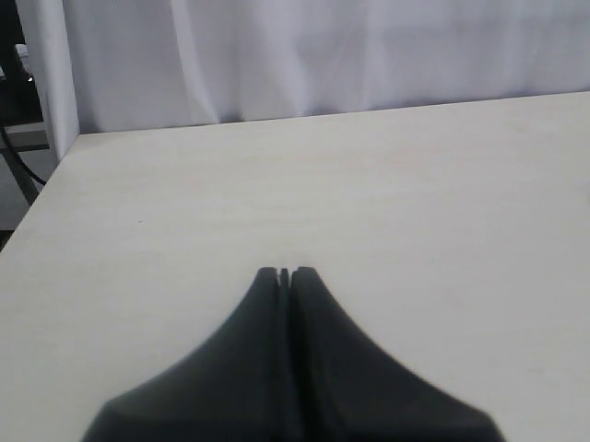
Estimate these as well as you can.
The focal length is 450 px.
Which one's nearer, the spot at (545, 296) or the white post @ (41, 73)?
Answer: Going with the spot at (545, 296).
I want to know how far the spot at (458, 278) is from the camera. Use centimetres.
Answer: Approximately 38.5 cm.
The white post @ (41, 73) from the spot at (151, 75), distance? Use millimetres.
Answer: Roughly 146 mm.
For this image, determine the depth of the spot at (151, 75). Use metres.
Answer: 0.628 m or so.
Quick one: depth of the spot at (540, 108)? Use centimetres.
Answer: 66.4 cm.
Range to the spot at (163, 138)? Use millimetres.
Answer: Maybe 650 mm.
